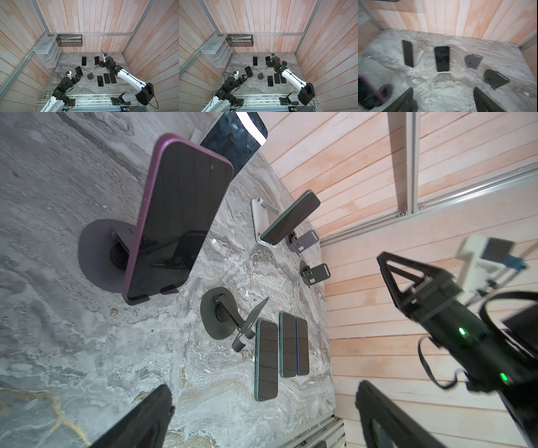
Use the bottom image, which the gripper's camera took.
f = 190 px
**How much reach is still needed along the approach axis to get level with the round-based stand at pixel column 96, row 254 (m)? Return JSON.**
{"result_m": 0.137}

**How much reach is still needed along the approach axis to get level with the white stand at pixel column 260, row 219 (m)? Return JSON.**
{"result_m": 0.442}

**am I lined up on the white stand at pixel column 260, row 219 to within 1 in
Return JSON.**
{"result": true}

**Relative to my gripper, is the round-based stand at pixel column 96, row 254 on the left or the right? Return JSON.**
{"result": "left"}

